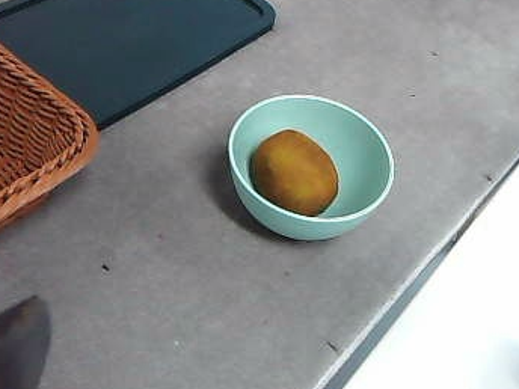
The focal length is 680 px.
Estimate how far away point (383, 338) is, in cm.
46.1
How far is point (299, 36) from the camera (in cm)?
66.2
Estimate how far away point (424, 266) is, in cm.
51.2
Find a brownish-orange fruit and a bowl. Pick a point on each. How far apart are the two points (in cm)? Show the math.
Brownish-orange fruit: pixel (296, 175), depth ≈ 48.6 cm
Bowl: pixel (359, 153), depth ≈ 52.7 cm
Gap in the image plane ≈ 5.1 cm
Depth gap = 52.7 - 48.6 = 4.1 cm
Distance = √(gap in the image plane² + depth gap²) = √(5.1² + 4.1²) = 6.5 cm
